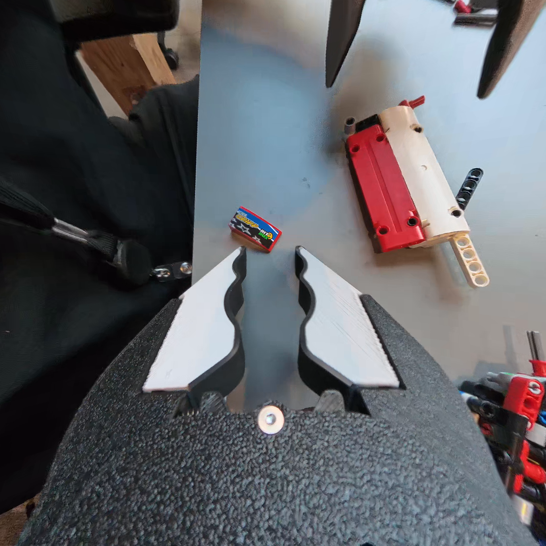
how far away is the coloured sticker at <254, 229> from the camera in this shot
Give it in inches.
Roughly 6 inches from the viewpoint.
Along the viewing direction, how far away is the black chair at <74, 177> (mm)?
Maybe 144 millimeters.
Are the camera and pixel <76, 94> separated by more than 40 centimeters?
no
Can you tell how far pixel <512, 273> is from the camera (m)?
I'd estimate 0.14 meters.
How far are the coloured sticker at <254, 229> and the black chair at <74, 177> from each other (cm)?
My estimate is 12 centimeters.
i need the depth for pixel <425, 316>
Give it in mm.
The depth is 143 millimeters.
